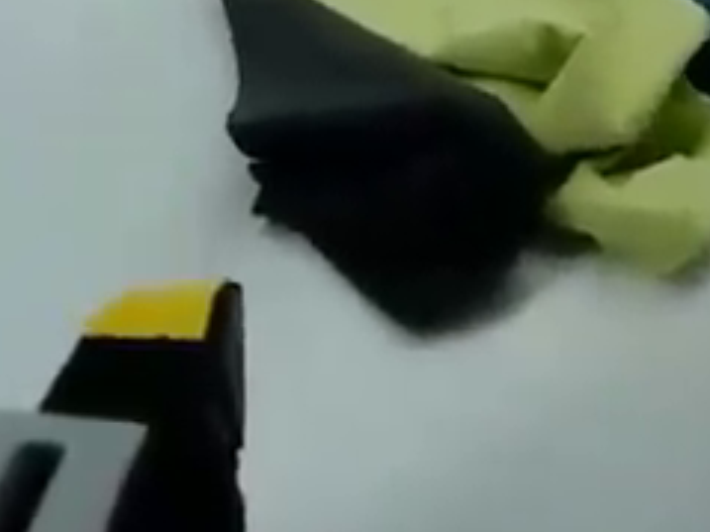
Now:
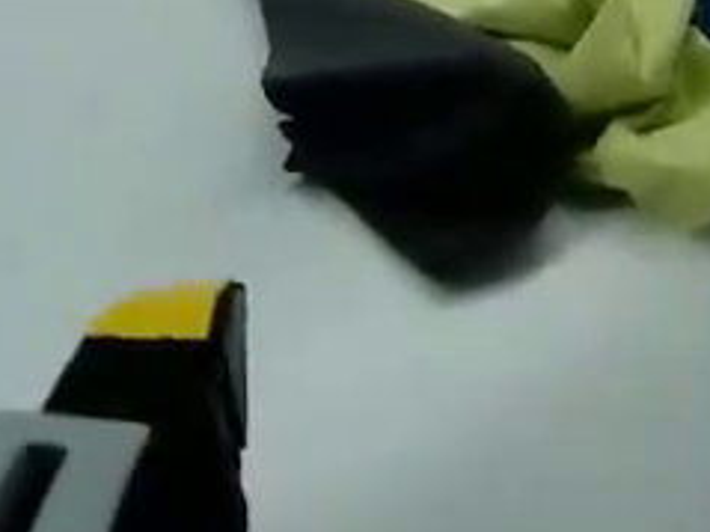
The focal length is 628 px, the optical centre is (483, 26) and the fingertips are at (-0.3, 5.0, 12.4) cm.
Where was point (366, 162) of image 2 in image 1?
[336, 205]
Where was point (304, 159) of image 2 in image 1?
[272, 202]
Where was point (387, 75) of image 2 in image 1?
[356, 118]
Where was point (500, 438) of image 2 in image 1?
[473, 482]
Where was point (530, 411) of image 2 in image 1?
[501, 456]
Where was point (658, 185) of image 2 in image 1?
[626, 229]
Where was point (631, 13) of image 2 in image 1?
[605, 55]
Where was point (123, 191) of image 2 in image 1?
[96, 229]
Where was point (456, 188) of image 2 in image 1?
[423, 233]
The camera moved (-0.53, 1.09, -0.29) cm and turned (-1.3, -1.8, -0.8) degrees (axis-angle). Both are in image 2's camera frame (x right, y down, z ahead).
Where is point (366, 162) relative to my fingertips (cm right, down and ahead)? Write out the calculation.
Match in image 1: (336, 205)
Lens distortion: too large to triangulate
Depth by eye ≈ 23.3 cm
Right of the camera ≈ -4.4 cm
Down from the camera ≈ 5.2 cm
Offset = (right, down, depth) - fingertips = (-4.4, 5.2, 23.3) - (-0.3, 5.0, 12.4) = (-4.1, 0.2, 10.9) cm
Between the fingers? no
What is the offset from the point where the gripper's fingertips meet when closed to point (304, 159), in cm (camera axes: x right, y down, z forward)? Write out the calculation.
Match in image 1: (272, 202)
Lens distortion: too large to triangulate
Depth by eye ≈ 24.0 cm
Right of the camera ≈ -7.1 cm
Down from the camera ≈ 5.3 cm
Offset = (right, down, depth) - fingertips = (-7.1, 5.3, 24.0) - (-0.3, 5.0, 12.4) = (-6.8, 0.3, 11.6) cm
Between the fingers? no
